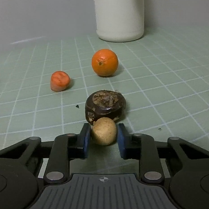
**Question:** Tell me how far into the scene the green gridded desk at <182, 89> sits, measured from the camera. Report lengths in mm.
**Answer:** 224 mm

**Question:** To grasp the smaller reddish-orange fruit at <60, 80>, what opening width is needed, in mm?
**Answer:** 30 mm

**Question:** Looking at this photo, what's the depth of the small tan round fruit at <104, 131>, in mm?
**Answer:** 142 mm

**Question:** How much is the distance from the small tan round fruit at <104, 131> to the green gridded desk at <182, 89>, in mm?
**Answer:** 144 mm

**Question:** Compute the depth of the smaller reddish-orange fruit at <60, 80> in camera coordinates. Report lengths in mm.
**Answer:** 238 mm

